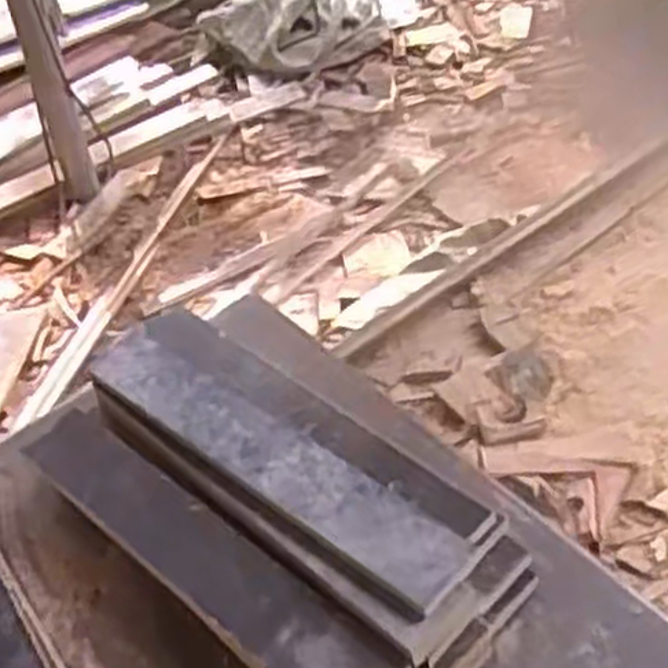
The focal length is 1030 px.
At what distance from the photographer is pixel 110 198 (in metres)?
2.575

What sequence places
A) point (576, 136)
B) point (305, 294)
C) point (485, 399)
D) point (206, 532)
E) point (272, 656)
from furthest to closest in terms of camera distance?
point (576, 136), point (305, 294), point (485, 399), point (206, 532), point (272, 656)

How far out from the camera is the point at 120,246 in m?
2.493

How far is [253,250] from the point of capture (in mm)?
2448

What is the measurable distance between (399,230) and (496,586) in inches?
66.76

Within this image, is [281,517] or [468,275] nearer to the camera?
[281,517]

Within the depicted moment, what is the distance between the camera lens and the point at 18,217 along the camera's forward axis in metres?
2.586

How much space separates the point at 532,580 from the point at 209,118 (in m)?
2.301

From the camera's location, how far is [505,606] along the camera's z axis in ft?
2.617

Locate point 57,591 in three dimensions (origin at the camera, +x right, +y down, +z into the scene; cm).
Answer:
(-23.2, 21.3, 88.9)

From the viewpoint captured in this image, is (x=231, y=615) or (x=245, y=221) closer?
(x=231, y=615)

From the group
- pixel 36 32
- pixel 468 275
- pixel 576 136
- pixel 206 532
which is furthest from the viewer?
pixel 576 136

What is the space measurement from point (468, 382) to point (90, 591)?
42.3 cm

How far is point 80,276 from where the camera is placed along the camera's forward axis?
2413mm

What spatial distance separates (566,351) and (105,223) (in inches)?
65.44

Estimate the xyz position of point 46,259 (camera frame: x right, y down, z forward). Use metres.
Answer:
(-0.699, -0.186, 2.502)

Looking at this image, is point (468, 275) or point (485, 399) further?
point (468, 275)

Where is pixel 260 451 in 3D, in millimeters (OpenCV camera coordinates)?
(-60, 95, 861)

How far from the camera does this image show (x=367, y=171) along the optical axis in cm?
269.7

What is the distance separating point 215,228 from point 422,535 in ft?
6.117

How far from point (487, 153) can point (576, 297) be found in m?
1.654

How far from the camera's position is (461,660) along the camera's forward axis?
0.756m

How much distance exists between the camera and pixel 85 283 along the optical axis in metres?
2.393
